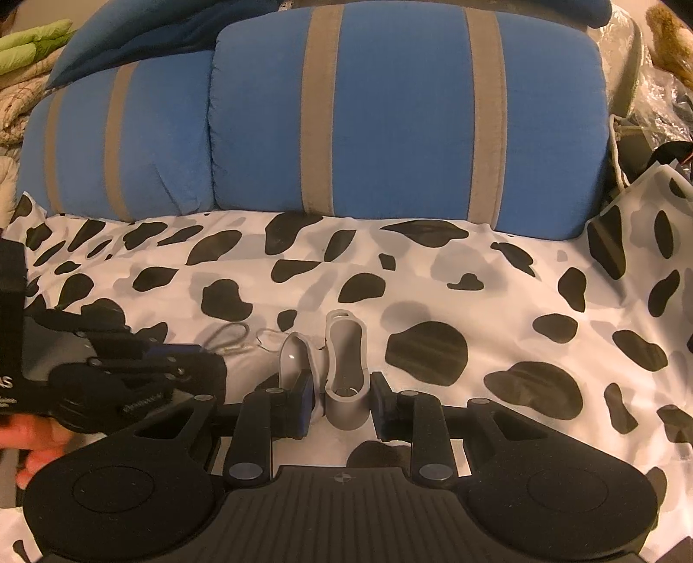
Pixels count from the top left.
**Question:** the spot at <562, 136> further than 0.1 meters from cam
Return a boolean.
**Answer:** True

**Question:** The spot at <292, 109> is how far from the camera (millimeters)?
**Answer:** Roughly 369 millimeters.

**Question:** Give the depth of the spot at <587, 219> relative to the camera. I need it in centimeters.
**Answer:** About 33.9 centimeters.

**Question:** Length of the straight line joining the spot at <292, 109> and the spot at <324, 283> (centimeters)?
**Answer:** About 23.9 centimeters.

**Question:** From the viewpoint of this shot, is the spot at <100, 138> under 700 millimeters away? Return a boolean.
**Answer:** True

